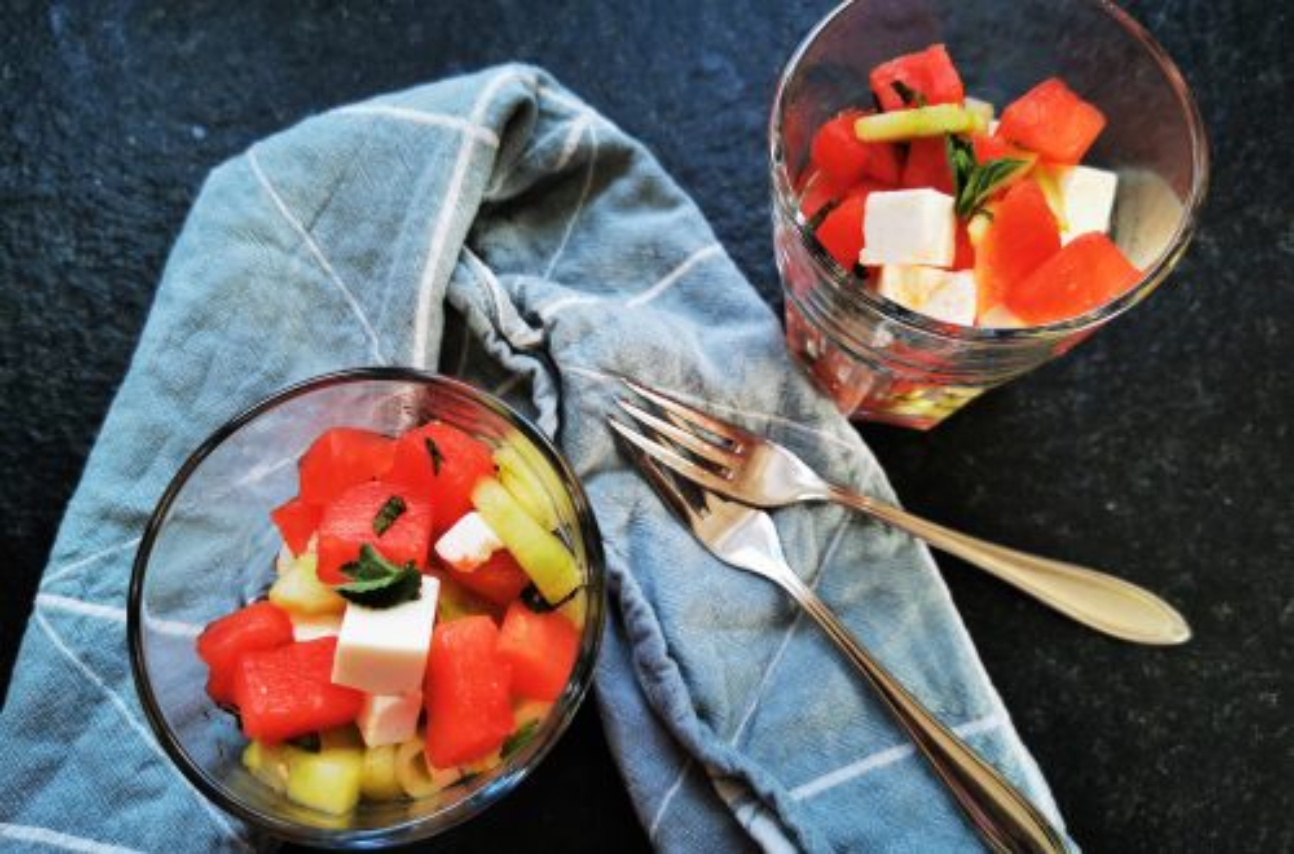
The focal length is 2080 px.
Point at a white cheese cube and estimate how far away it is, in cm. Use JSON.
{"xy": [386, 645], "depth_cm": 38.7}
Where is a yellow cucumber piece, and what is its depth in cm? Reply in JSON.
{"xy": [917, 122], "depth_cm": 43.2}
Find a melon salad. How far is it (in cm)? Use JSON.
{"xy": [399, 619], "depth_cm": 39.1}
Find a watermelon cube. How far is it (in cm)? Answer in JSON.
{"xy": [467, 692], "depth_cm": 39.6}
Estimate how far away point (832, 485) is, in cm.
46.3
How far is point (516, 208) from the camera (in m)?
0.483
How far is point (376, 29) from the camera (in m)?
0.507
